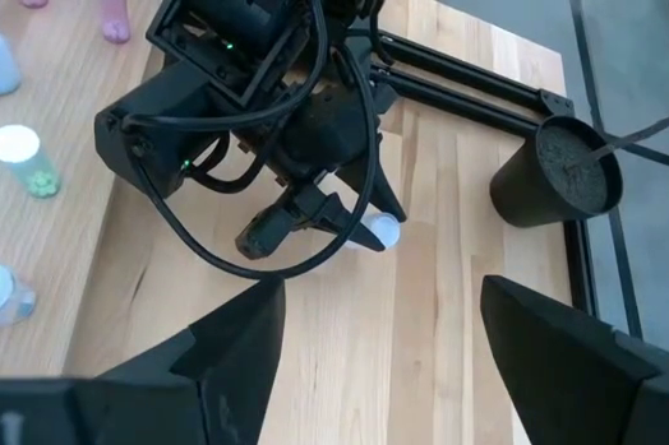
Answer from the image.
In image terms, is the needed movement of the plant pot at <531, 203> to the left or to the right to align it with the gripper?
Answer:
left
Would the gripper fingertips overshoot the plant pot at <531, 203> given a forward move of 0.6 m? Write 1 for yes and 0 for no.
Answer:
1
